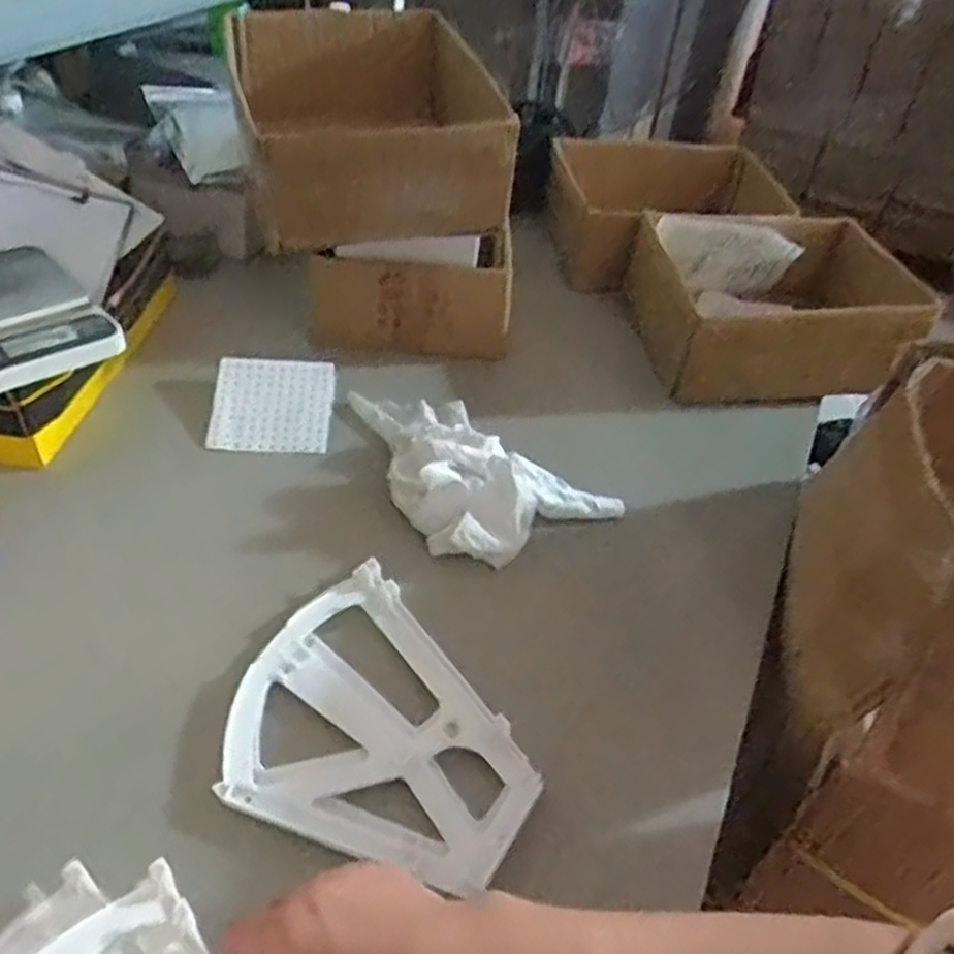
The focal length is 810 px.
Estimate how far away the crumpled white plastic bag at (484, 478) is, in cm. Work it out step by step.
Edge pixels: (347, 396), (623, 513)
Real size ≈ 31.1 cm
Apparent size = sqrt((623 - 347)^2 + (513 - 396)^2) = 300 px
Distance from the camera = focal length * real size / apparent size = 810 * 31.1 / 300 = 84.0 cm
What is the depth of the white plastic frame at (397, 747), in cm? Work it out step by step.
Edge pixels: (270, 641), (477, 894)
Real size ≈ 25.5 cm
Apparent size = sqrt((477 - 270)^2 + (894 - 641)^2) = 327 px
Distance from the camera = focal length * real size / apparent size = 810 * 25.5 / 327 = 63.2 cm
